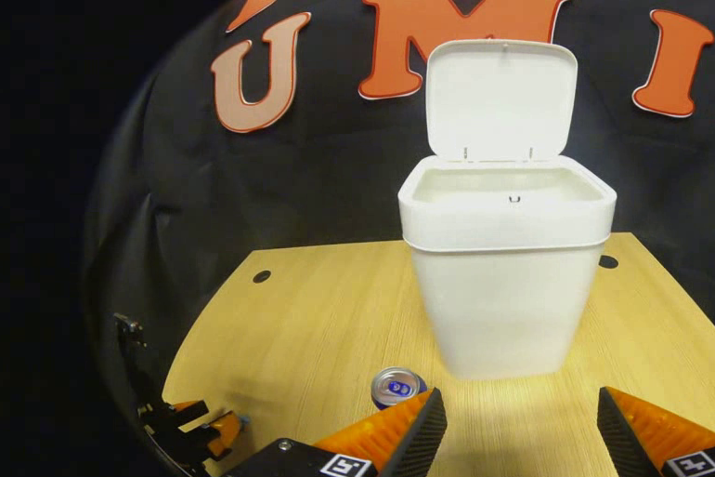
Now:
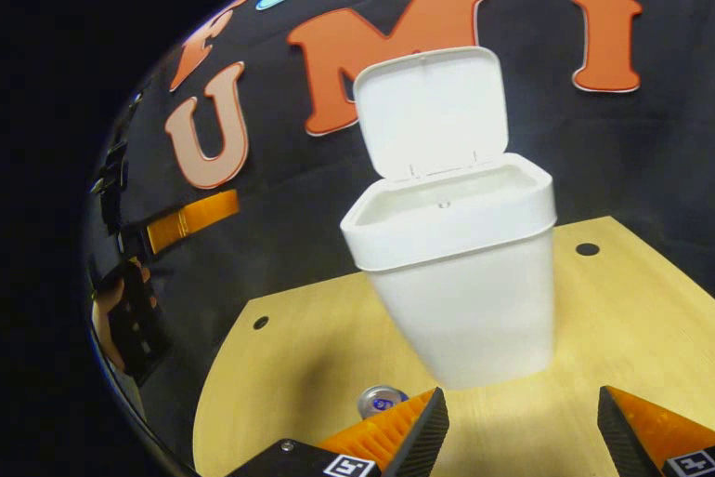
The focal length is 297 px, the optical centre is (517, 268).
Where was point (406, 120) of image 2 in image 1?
[472, 103]
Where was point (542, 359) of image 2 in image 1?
[554, 361]
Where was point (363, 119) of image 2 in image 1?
[429, 93]
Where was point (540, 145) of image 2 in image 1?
[589, 153]
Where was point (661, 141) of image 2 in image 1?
[699, 170]
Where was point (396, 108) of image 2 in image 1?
[467, 89]
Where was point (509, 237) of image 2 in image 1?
[567, 242]
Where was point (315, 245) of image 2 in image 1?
[336, 206]
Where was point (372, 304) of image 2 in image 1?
[387, 278]
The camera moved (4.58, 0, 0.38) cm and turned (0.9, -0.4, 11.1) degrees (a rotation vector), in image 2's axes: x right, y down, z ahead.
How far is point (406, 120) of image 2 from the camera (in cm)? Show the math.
In image 1: (472, 103)
Lens distortion: too large to triangulate
Depth ≈ 32.5 cm
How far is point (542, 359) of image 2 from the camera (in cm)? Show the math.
In image 1: (554, 361)
Lens distortion: too large to triangulate
Depth ≈ 37.2 cm
